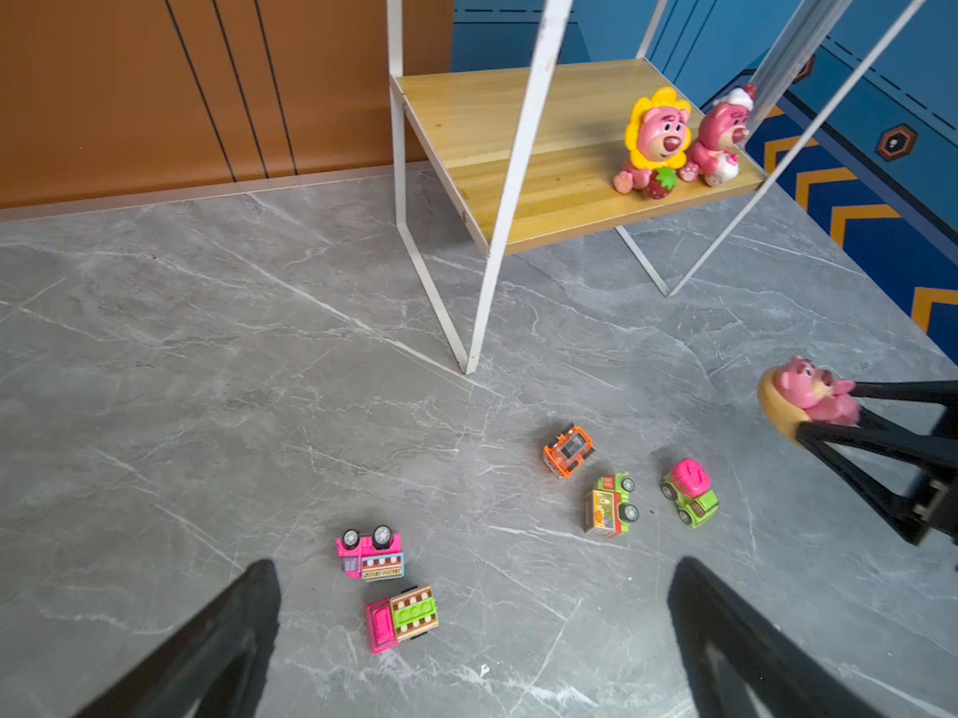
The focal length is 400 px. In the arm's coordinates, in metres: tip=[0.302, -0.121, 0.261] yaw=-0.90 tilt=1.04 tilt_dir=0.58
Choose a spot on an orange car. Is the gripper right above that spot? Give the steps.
Orange car: pixel (570, 450)
Going straight down, the gripper lands at: (423, 613)
Error right in the image ≈ 0.121 m
Error up in the image ≈ 0.114 m
Image right, in the arm's axes = (cos(yaw), sin(yaw)) = (cos(-0.90), sin(-0.90)) = (0.622, -0.783)
Image up, in the arm's axes = (-sin(yaw), cos(yaw)) = (0.783, 0.622)
Move = error right × image right + error up × image up = 0.121 × (0.622, -0.783) + 0.114 × (0.783, 0.622) = (0.165, -0.024) m
New position = tip + move = (0.302, -0.121) + (0.165, -0.024) = (0.467, -0.145) m
Length of the move = √(0.165² + (-0.024)²) = 0.167 m
Lined up (within 0.02 m)? 0.167 ≥ 0.02, so no
